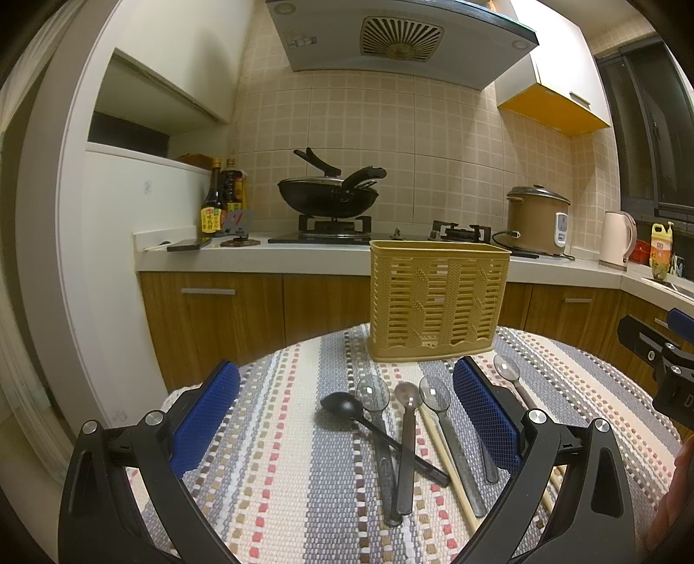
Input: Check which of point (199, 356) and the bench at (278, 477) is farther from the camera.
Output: point (199, 356)
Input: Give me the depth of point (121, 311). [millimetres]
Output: ~466 millimeters
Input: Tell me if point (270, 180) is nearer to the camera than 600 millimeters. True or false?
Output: false
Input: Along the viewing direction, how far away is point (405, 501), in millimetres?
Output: ~134 millimeters
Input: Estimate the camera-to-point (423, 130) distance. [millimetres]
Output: ~980 millimeters
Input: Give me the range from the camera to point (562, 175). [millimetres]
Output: ~1003 millimeters
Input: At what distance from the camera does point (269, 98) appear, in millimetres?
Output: ~933 millimeters
